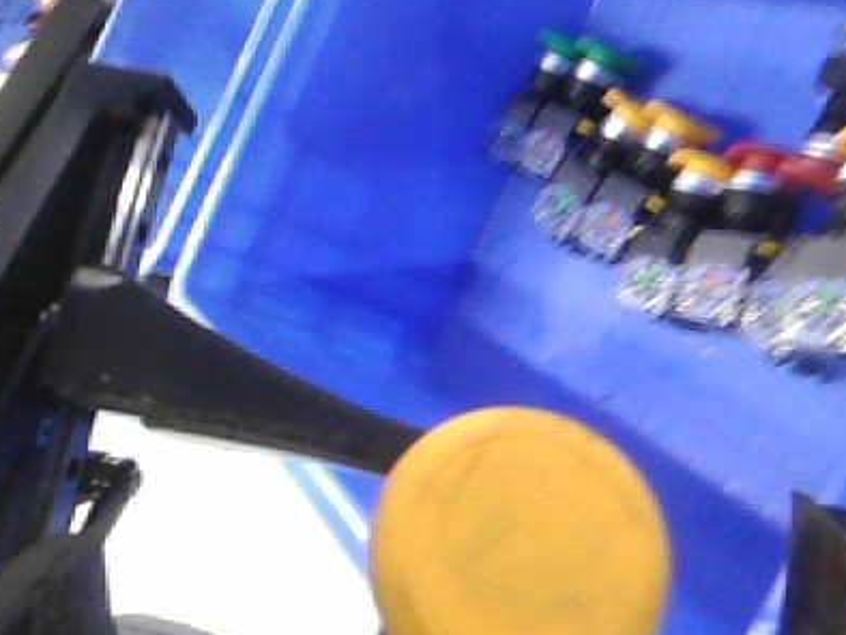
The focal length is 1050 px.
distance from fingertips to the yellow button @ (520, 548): 0.9 cm.
